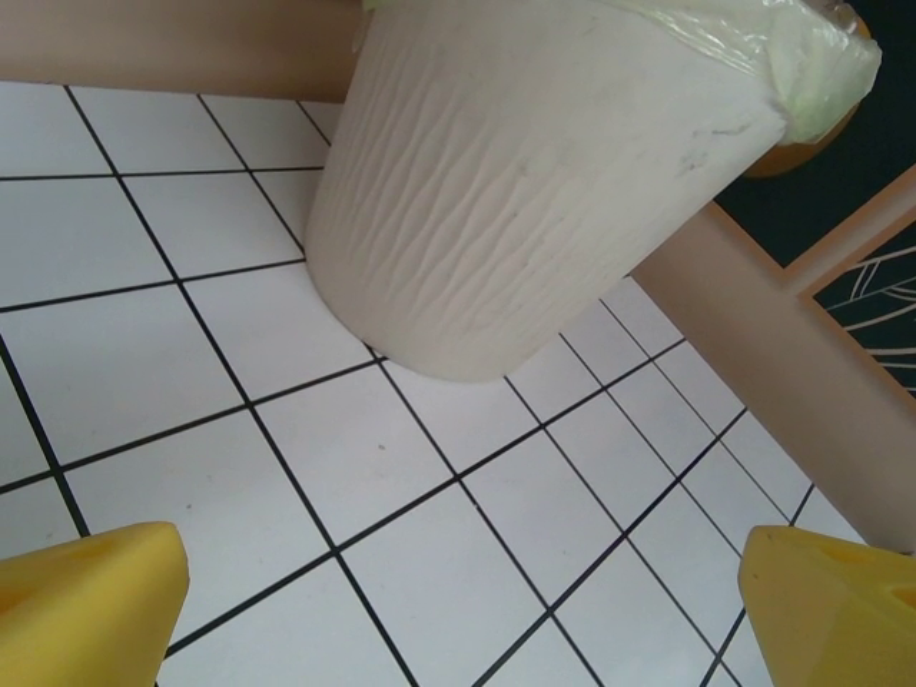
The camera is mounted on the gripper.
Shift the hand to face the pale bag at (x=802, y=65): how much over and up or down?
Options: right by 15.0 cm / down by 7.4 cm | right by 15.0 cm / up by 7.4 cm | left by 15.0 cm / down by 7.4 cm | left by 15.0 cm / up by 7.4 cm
right by 15.0 cm / up by 7.4 cm
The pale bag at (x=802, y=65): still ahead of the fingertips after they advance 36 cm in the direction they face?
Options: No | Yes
No
